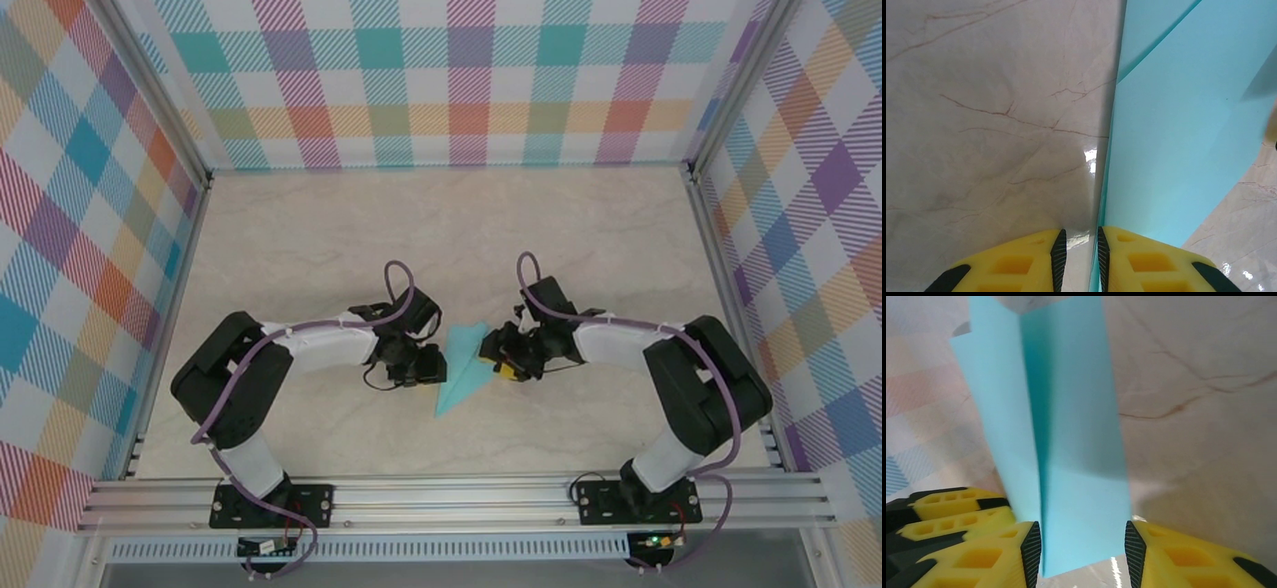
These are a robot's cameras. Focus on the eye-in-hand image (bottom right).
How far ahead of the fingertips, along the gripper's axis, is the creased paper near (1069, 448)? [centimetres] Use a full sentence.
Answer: Along the tool axis, the creased paper near (1069, 448) sits beyond the tool tip by 2.3 centimetres.
